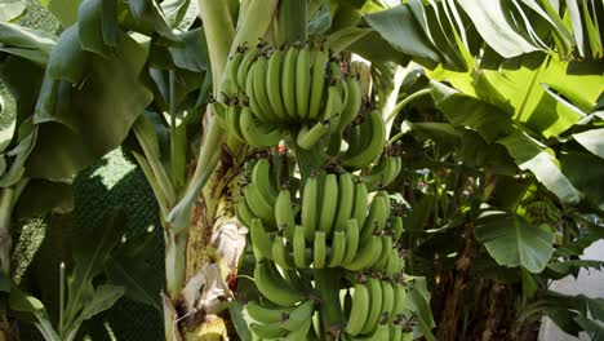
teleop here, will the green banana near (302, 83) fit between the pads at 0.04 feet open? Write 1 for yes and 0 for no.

0

